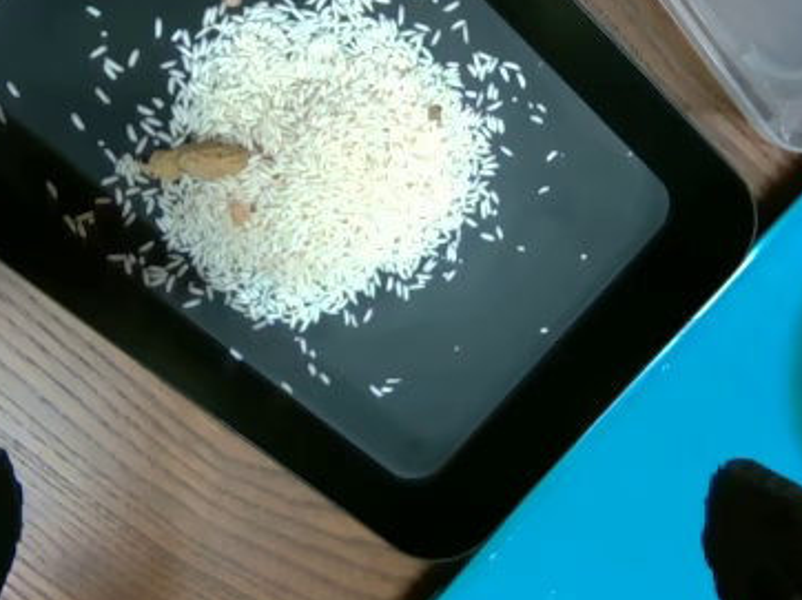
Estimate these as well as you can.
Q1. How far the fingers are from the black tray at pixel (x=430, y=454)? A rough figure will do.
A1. Estimated at 0.22 m.

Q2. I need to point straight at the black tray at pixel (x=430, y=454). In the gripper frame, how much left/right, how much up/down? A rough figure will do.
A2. Move the gripper 0.03 m to the right and 0.15 m down.

